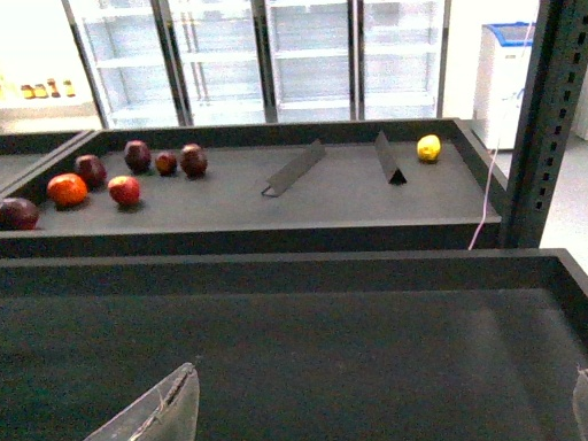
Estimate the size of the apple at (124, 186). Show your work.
True size ≈ 7.1 cm
Edge pixels: (124, 176), (124, 204)
Size in pixels = 204 − 176 = 28 px
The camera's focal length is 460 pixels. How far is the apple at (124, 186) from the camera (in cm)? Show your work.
Depth = focal length × true size / size in pixels = 460 × 7.1 / 28 = 116.6 cm
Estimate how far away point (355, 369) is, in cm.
66.3
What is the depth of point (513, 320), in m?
0.744
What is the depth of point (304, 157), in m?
1.377
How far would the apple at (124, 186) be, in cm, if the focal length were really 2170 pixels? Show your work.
Depth = focal length × true size / size in pixels = 2170 × 7.1 / 28 = 550.2 cm
